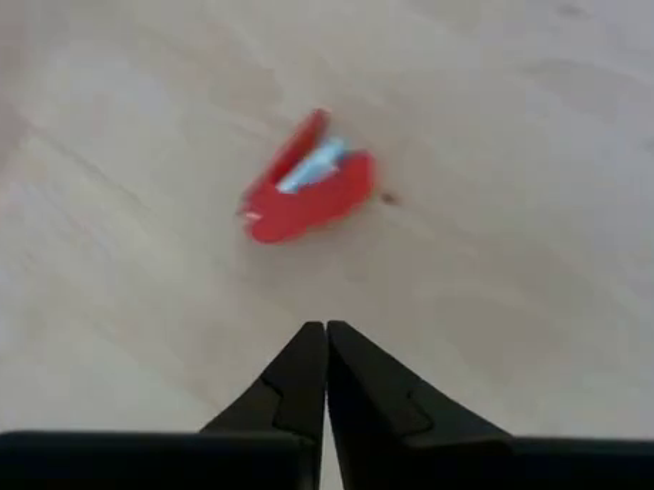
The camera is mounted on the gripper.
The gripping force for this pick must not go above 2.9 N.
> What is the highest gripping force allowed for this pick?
2.9 N
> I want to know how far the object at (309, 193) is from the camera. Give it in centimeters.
13.1
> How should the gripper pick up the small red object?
Line up the jaws with its narrow sides and close them gently so it doesn't slip or get crushed.
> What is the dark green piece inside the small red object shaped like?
It's light blue, not dark green, and looks like a short strip
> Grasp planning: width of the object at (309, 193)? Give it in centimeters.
2.5
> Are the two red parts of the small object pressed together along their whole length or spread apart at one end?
Spread apart at one end
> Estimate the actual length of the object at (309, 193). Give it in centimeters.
3.7
